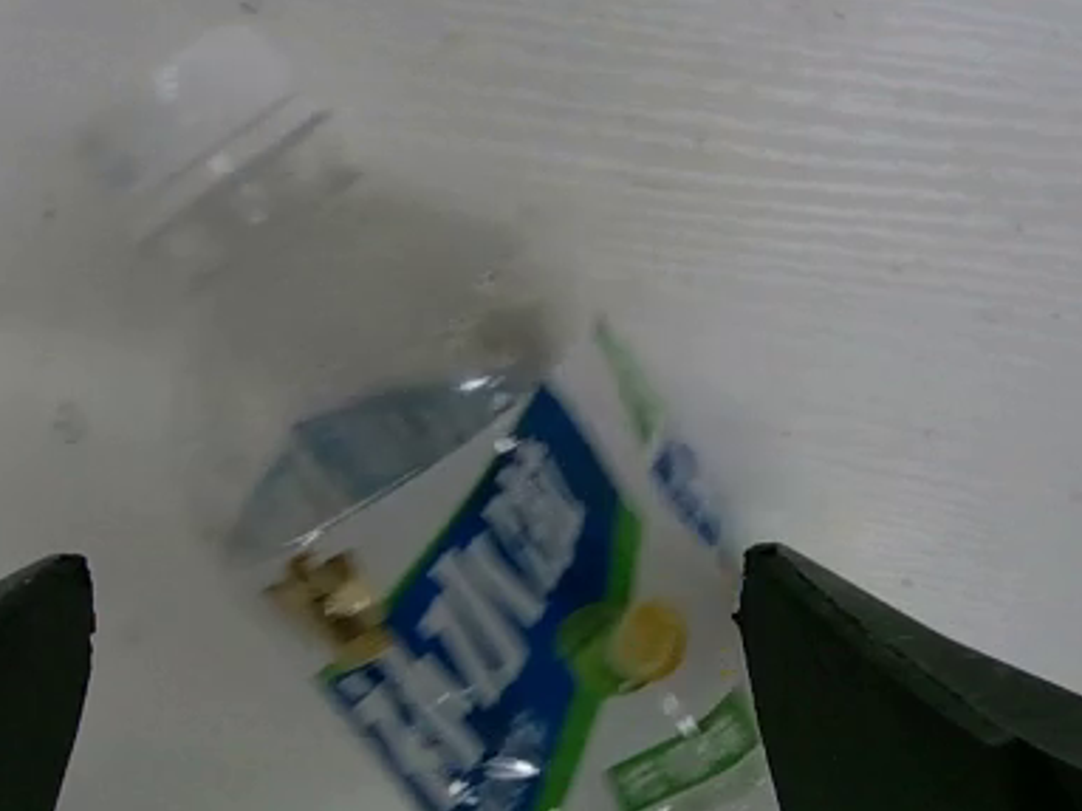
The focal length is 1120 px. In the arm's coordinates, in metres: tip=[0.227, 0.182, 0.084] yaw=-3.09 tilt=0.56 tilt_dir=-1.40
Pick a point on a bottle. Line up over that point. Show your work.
Bottle: at (484, 413)
Spot straight below the gripper: (450, 433)
Offset right in the picture ≈ 0.006 m
Offset up in the picture ≈ 0.004 m
Picture right, in the arm's axes = (cos(yaw), sin(yaw)) = (cos(-3.09), sin(-3.09)) = (-0.999, -0.052)
Picture up, in the arm's axes = (-sin(yaw), cos(yaw)) = (0.052, -0.999)
Move = offset right · picture right + offset up · picture up = 0.006 · (-0.999, -0.052) + 0.004 · (0.052, -0.999) = (-0.006, -0.004) m
Target = tip + move = (0.227, 0.182) + (-0.006, -0.004) = (0.221, 0.178) m
Length of the move = √((-0.006)² + (-0.004)²) = 0.007 m
Already lined up (within 0.02 m)? 0.007 < 0.02, so yes
